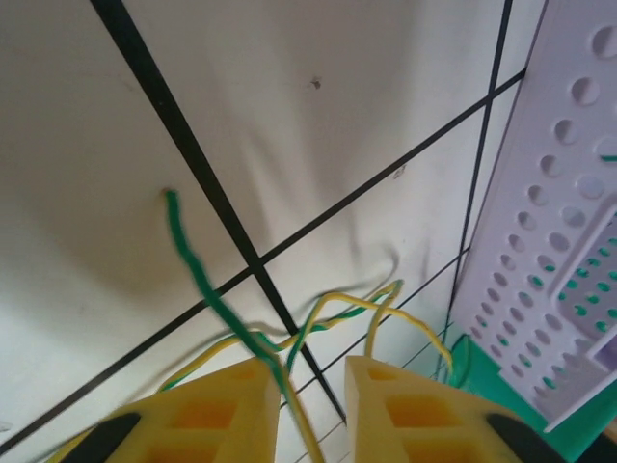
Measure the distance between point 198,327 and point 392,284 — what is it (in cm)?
9.6

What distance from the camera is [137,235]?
80mm

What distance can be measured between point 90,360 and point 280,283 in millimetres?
55

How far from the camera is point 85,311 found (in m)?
0.08

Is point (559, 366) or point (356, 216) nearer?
point (356, 216)

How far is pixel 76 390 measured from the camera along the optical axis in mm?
95

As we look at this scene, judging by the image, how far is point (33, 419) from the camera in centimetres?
9.2

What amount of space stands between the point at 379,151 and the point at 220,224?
0.05m

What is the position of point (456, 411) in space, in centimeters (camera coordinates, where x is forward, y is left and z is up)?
(6.5, -2.6, -3.0)

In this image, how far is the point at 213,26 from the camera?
65 mm

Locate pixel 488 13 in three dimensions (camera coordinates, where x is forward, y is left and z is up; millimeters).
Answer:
(106, -51, 62)

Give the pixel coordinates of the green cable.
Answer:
[208, 289]

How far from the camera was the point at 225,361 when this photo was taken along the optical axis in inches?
5.04

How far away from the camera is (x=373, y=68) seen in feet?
0.30

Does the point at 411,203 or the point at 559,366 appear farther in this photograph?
the point at 559,366

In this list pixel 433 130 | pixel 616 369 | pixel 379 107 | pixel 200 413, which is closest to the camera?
pixel 200 413

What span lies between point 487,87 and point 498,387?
9.98 inches

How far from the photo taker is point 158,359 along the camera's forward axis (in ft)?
0.35
